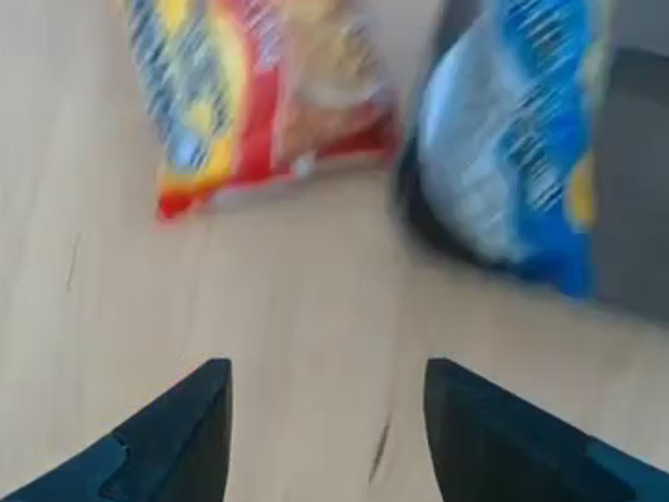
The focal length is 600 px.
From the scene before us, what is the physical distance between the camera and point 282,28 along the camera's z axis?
26.5 cm

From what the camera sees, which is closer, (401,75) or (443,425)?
(443,425)

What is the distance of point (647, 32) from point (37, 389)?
332 millimetres

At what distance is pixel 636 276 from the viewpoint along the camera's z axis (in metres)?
0.279

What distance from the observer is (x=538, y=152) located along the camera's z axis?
187 millimetres

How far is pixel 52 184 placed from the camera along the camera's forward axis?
28.9 cm

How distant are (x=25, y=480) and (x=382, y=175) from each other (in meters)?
0.226

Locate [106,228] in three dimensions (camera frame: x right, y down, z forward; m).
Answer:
(-0.112, -0.011, 0.286)

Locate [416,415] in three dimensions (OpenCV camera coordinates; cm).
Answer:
(3.6, 7.5, 27.3)

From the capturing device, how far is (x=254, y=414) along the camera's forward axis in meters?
0.274

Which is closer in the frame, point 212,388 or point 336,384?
point 212,388

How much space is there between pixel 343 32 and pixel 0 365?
0.226 metres

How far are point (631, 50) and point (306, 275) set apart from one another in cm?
18.0

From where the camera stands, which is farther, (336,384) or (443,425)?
(336,384)

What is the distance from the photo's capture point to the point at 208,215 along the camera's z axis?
285 mm

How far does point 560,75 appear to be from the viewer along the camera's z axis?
186mm

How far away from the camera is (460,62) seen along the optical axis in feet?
0.672

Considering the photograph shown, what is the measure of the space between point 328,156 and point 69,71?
14.4 centimetres

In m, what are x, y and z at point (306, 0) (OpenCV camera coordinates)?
(-0.013, -0.109, 0.265)

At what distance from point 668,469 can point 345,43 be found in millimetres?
230

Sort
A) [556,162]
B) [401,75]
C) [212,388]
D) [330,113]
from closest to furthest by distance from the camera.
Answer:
[212,388] < [556,162] < [330,113] < [401,75]

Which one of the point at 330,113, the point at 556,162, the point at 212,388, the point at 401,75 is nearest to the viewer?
the point at 212,388

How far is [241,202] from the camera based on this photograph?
11.26 inches
